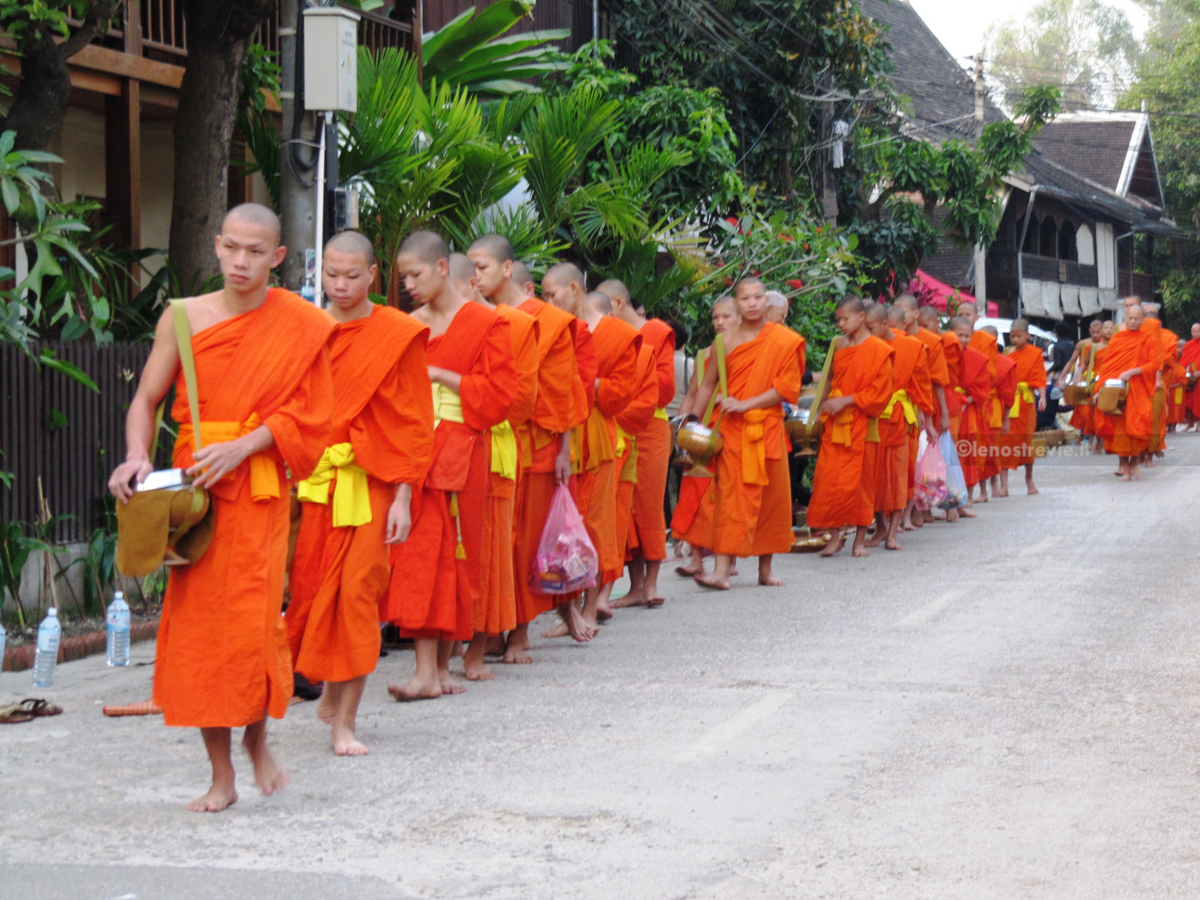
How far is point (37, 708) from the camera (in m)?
12.182
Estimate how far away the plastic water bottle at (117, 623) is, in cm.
1410.8
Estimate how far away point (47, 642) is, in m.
13.100
